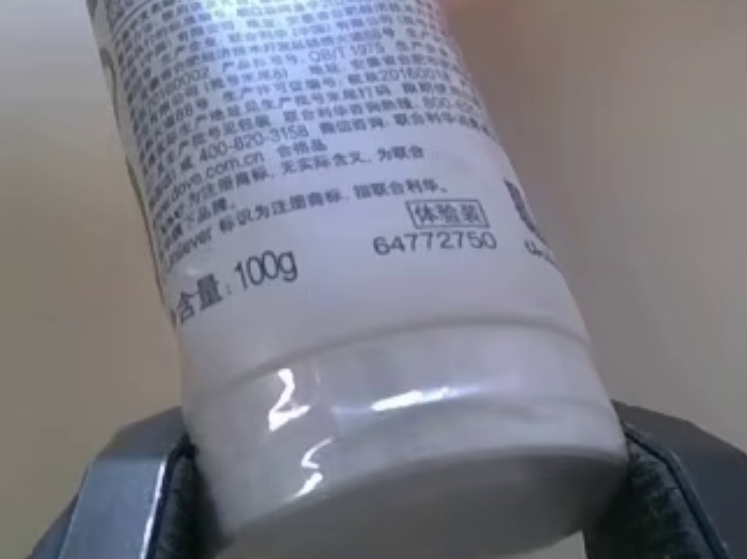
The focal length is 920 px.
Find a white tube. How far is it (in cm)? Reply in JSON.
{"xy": [400, 414], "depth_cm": 7.2}
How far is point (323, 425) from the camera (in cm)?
7.3
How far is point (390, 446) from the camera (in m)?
0.071
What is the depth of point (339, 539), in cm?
7.9
